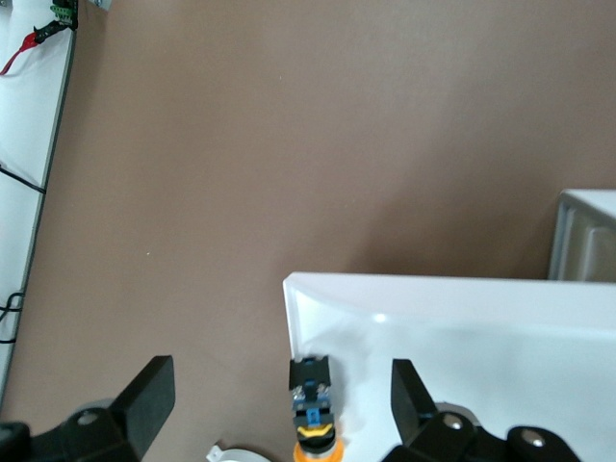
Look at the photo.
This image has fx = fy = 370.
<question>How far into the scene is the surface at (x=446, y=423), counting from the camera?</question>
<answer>103 mm</answer>
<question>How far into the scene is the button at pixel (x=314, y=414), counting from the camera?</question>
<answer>263 mm</answer>
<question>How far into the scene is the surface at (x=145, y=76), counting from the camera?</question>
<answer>481 mm</answer>
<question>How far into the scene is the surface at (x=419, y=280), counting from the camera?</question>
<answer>245 mm</answer>
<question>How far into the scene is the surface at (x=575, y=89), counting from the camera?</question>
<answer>360 mm</answer>
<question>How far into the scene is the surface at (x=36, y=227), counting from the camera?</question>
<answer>626 mm</answer>
